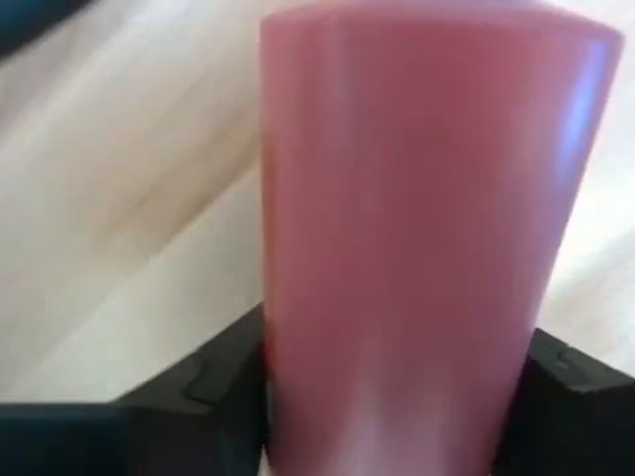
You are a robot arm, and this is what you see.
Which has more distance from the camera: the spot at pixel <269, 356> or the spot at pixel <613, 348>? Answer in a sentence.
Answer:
The spot at pixel <613, 348> is more distant.
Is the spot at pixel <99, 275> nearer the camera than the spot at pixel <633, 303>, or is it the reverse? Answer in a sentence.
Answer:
The nearer one is the spot at pixel <99, 275>.
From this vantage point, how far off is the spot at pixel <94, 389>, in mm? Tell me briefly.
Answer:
About 118mm.
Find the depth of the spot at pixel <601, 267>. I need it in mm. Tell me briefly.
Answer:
Close to 125mm.
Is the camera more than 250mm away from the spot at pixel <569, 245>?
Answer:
Nope
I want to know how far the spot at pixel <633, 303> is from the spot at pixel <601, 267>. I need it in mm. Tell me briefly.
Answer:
Close to 19mm.
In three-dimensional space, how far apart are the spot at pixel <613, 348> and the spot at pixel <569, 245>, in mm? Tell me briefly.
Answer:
About 42mm.
